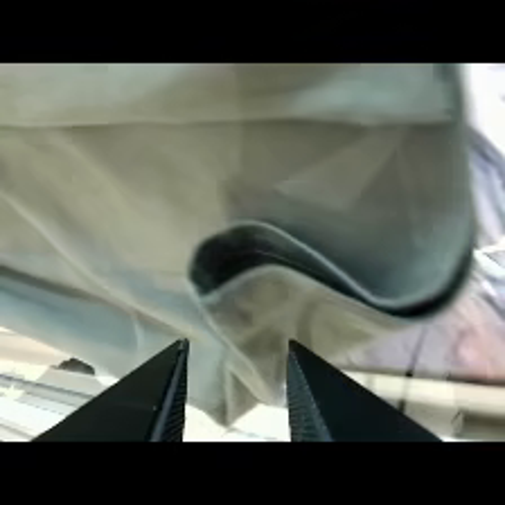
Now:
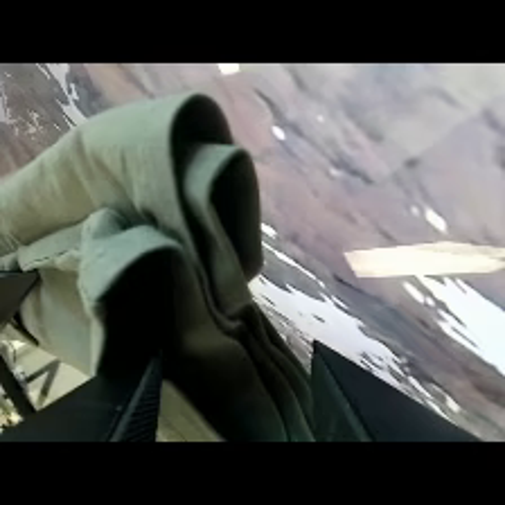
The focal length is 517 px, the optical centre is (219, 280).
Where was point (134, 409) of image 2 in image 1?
on the gripper
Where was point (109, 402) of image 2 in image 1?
on the gripper
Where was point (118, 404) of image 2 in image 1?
on the gripper
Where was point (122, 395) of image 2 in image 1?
on the gripper
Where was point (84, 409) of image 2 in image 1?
on the gripper
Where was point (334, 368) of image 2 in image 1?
on the gripper
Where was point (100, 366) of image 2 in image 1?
on the gripper
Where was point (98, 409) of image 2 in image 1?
on the gripper
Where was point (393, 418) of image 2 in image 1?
on the gripper
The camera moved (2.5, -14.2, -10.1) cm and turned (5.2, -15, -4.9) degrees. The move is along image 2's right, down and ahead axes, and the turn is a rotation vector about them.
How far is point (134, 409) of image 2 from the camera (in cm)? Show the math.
In image 1: it moves with the camera, so can't triangulate
Estimated depth: about 12.7 cm
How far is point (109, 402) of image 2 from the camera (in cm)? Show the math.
In image 1: it moves with the camera, so can't triangulate
Estimated depth: about 11.9 cm
